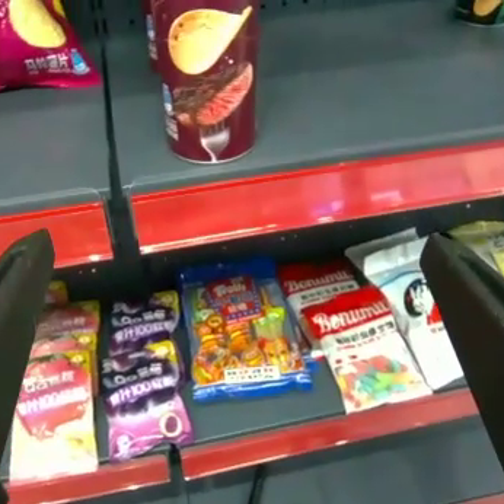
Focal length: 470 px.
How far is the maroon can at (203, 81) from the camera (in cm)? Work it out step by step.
True span ≈ 6.0 cm
Opposite edges: (162, 81), (255, 81)
Span in the image = 255 - 162 = 93 px
Depth = focal length * true span / span in the image = 470 * 6.0 / 93 = 30.3 cm
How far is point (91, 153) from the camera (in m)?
0.348
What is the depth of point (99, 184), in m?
0.318
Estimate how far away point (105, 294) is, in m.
0.778
